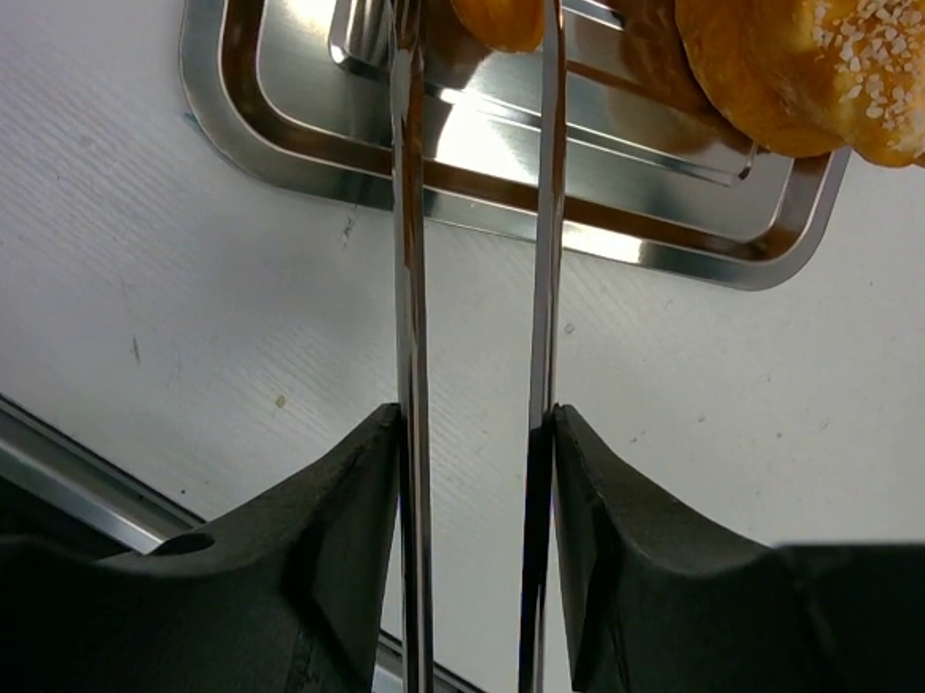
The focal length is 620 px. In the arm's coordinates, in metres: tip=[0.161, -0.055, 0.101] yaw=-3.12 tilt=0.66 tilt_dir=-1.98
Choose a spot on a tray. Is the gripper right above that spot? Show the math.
Tray: pixel (478, 207)
Where the gripper would land: (417, 322)
Offset right in the image ≈ 0.022 m
Offset up in the image ≈ 0.043 m
Image right, in the arm's axes = (cos(yaw), sin(yaw)) = (cos(-3.12), sin(-3.12)) = (-1.000, -0.022)
Image up, in the arm's axes = (-sin(yaw), cos(yaw)) = (0.022, -1.000)
Move = offset right · image right + offset up · image up = 0.022 · (-1.000, -0.022) + 0.043 · (0.022, -1.000) = (-0.021, -0.043) m
Target = tip + move = (0.161, -0.055) + (-0.021, -0.043) = (0.140, -0.098) m
Length of the move = √((-0.021)² + (-0.043)²) = 0.048 m
Lined up (within 0.02 m)? 0.048 ≥ 0.02, so no
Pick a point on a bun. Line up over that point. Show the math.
Bun: pixel (862, 24)
Where the gripper would land: (417, 322)
Offset right in the image ≈ 0.114 m
Offset up in the image ≈ 0.098 m
Image right, in the arm's axes = (cos(yaw), sin(yaw)) = (cos(-3.12), sin(-3.12)) = (-1.000, -0.022)
Image up, in the arm's axes = (-sin(yaw), cos(yaw)) = (0.022, -1.000)
Move = offset right · image right + offset up · image up = 0.114 · (-1.000, -0.022) + 0.098 · (0.022, -1.000) = (-0.112, -0.101) m
Target = tip + move = (0.161, -0.055) + (-0.112, -0.101) = (0.049, -0.156) m
Length of the move = √((-0.112)² + (-0.101)²) = 0.151 m
Lined up before moving (within 0.02 m)? 0.151 ≥ 0.02, so no
